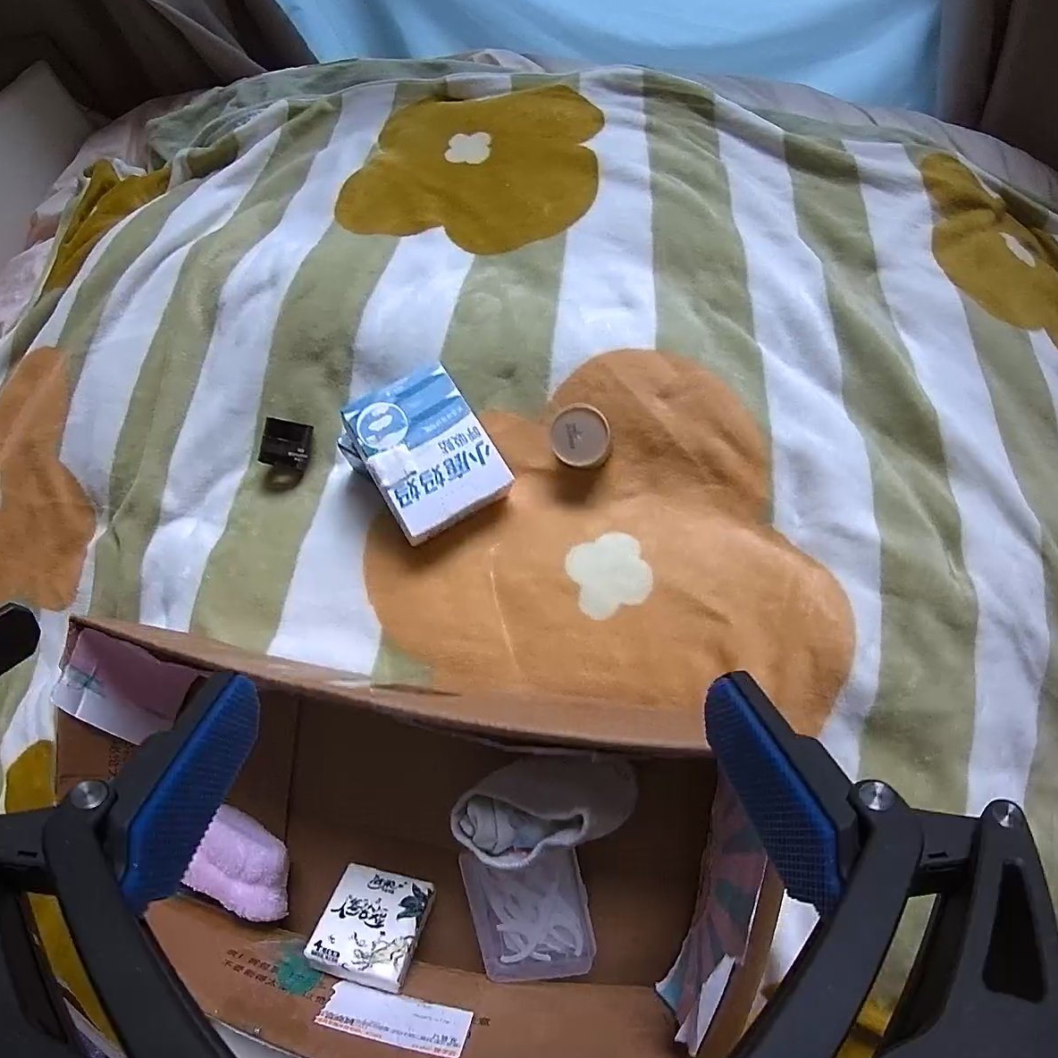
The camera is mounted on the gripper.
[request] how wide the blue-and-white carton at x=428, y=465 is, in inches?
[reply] 2.5 in
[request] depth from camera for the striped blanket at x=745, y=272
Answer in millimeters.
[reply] 310 mm
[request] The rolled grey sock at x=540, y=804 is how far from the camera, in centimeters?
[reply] 20.3 cm
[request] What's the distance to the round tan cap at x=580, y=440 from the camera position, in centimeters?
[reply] 27.8 cm
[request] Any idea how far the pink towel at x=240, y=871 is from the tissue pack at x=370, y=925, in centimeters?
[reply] 7.6 cm
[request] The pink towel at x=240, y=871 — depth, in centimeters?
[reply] 22.3 cm
